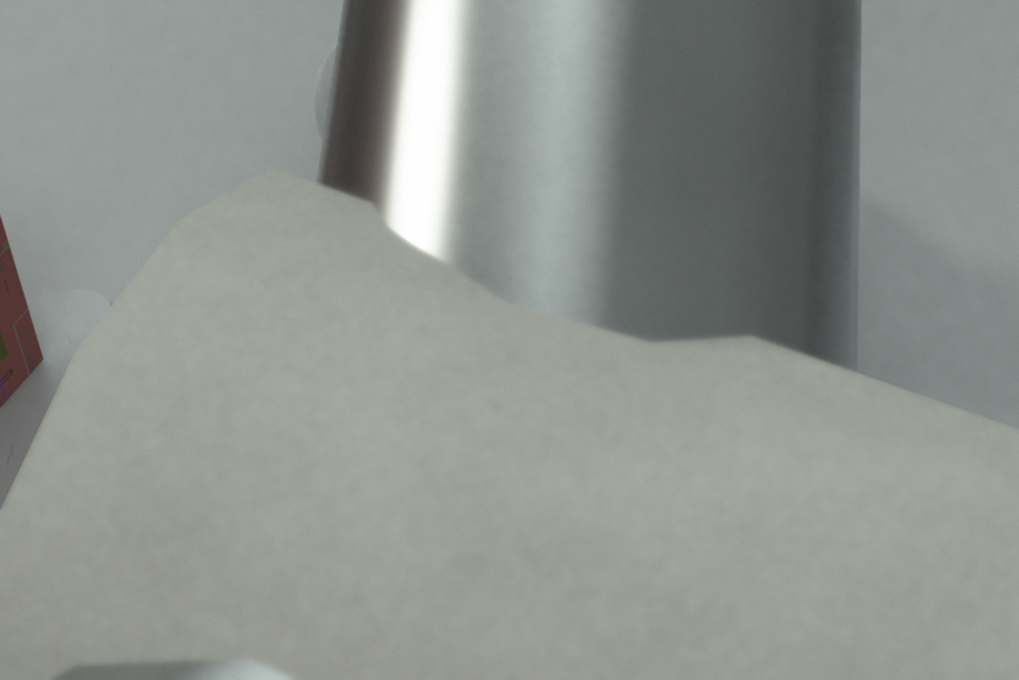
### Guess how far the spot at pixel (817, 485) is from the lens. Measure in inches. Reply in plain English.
Approximately 5.7 in.

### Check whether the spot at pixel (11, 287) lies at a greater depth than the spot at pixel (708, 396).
Yes

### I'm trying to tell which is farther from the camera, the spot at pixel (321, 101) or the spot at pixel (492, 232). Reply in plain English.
The spot at pixel (321, 101), it's more distant.

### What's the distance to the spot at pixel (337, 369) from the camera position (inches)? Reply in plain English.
Roughly 6.0 in from the viewpoint.

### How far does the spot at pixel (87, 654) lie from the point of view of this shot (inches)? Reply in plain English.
I'd say 5.8 in.

